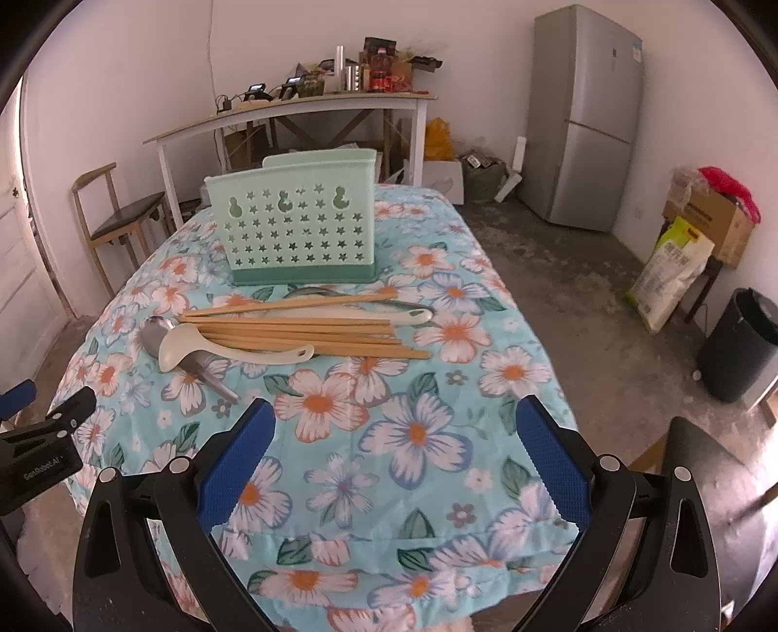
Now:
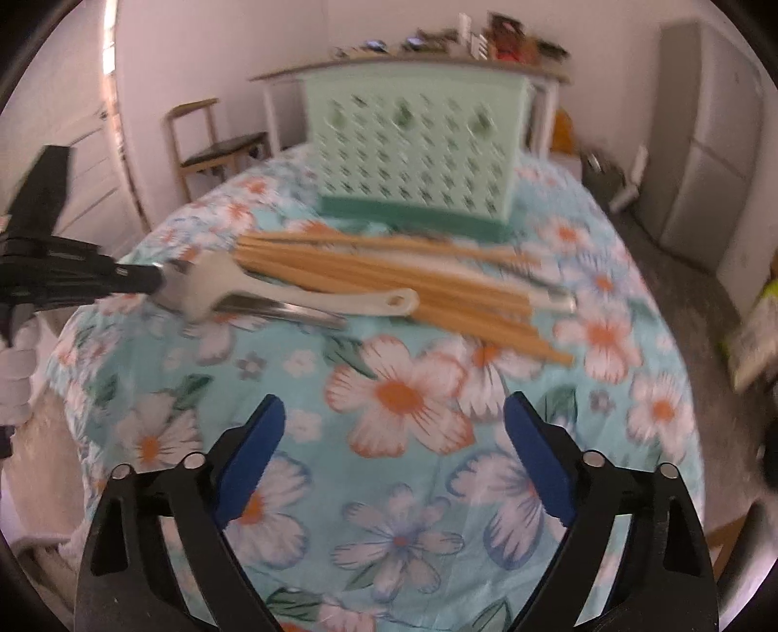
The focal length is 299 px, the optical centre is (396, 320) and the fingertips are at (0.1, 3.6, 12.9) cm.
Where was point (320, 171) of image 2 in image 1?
[228, 249]
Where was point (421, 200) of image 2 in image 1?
[307, 261]
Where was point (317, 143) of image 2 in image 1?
[223, 229]
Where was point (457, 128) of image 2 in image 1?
[324, 205]
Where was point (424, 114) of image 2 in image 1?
[299, 198]
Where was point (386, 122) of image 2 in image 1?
[272, 209]
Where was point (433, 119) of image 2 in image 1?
[306, 201]
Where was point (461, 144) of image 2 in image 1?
[329, 216]
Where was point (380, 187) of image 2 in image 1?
[275, 257]
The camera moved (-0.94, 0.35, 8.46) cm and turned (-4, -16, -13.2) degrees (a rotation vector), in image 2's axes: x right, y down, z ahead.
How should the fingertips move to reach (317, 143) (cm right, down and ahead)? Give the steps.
In image 1: (223, 229)
Lens distortion: too large to triangulate
Depth ≈ 22.0 cm
Right of the camera ≈ -6.9 cm
Down from the camera ≈ -15.3 cm
Offset = (right, down, depth) - fingertips = (-6.9, -15.3, 22.0) - (0.1, 3.6, 12.9) = (-7.0, -18.9, 9.1) cm
If I closed now, would that point be between the fingertips? no
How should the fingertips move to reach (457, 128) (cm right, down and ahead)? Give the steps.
In image 1: (324, 205)
Lens distortion: too large to triangulate
Depth ≈ 17.9 cm
Right of the camera ≈ 4.3 cm
Down from the camera ≈ -13.7 cm
Offset = (right, down, depth) - fingertips = (4.3, -13.7, 17.9) - (0.1, 3.6, 12.9) = (4.2, -17.3, 5.0) cm
If I closed now, would that point be between the fingertips? no
